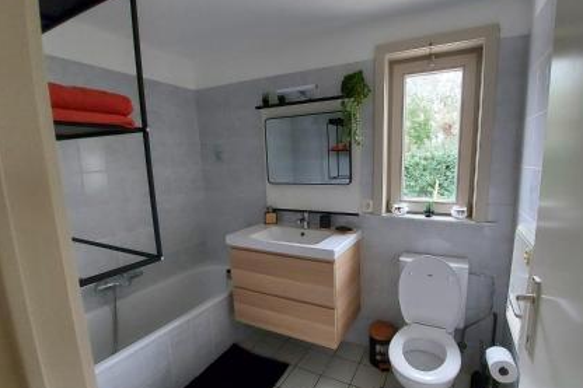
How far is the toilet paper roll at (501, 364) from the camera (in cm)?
115.4
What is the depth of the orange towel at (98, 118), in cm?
77.5
